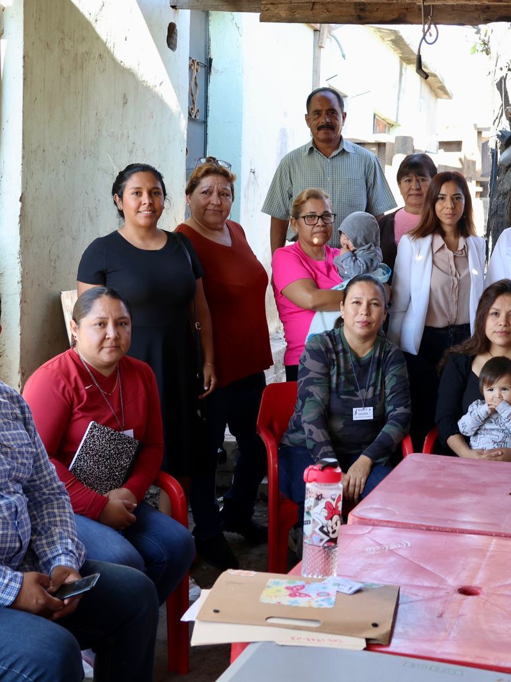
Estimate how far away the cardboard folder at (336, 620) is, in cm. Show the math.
Opposite edges: (206, 596), (395, 619)
True span ≈ 36.4 cm
Span in pixels = sqrt((395 - 206)^2 + (619 - 596)^2) = 190 px
Focal length ≈ 900 px
Distance = focal length * true span / span in pixels = 900 * 36.4 / 190 = 172.4 cm
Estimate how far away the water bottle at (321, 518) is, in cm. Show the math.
Opposite edges: (324, 458), (321, 578)
True span ≈ 37.6 cm
Span in pixels = sqrt((324 - 321)^2 + (578 - 458)^2) = 120 px
Distance = focal length * true span / span in pixels = 900 * 37.6 / 120 = 282.0 cm
